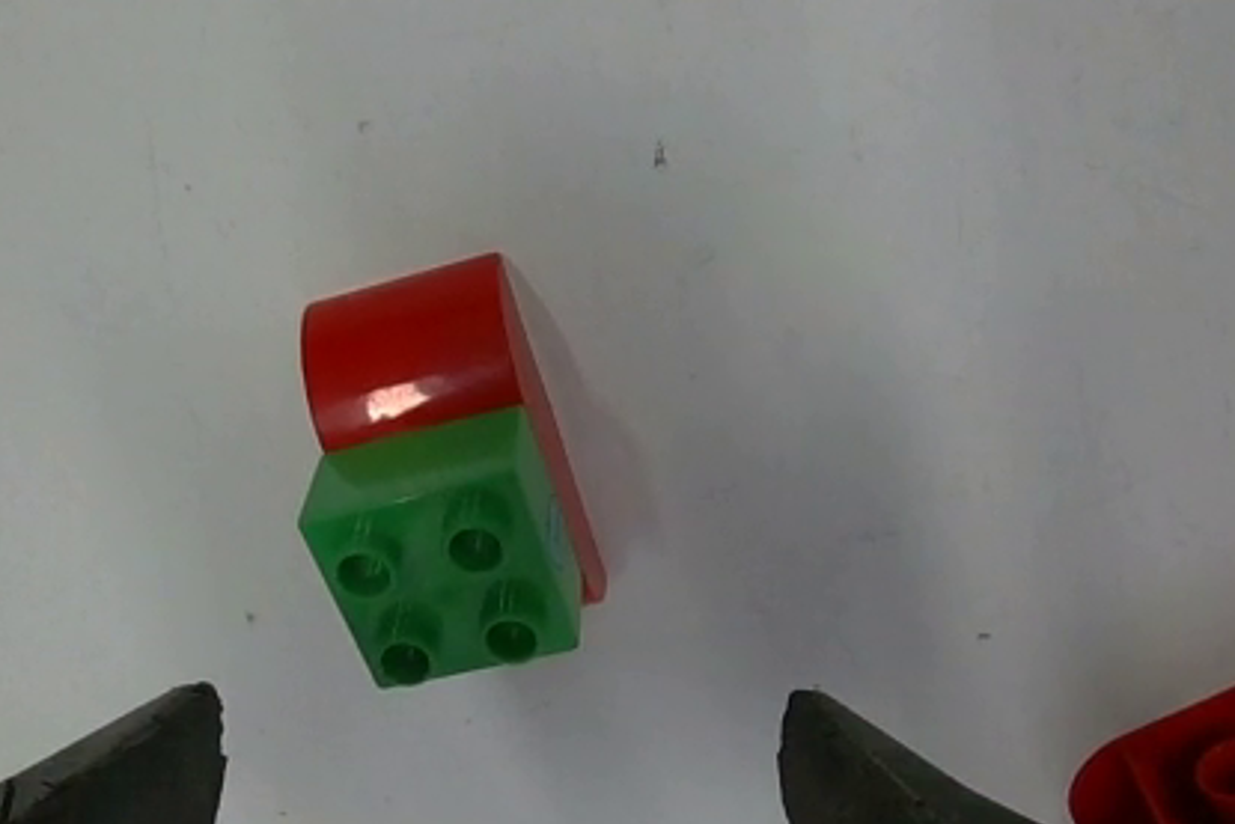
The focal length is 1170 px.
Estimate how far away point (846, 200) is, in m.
0.168
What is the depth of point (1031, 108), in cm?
15.9
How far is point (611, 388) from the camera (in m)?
0.187
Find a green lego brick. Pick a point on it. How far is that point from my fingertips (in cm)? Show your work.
Where the fingertips would meet: pixel (496, 714), depth ≈ 14.9 cm
Green lego brick: pixel (432, 528), depth ≈ 15.9 cm
Forward = object depth − fingertip depth = 15.9 − 14.9 = 1.0 cm
Right of the fingertips ≈ -0.9 cm
Down from the fingertips ≈ -2.4 cm
Distance = √(forward² + right² + down²) = √(1.0² + (-0.9)² + (-2.4)²) = 2.8 cm
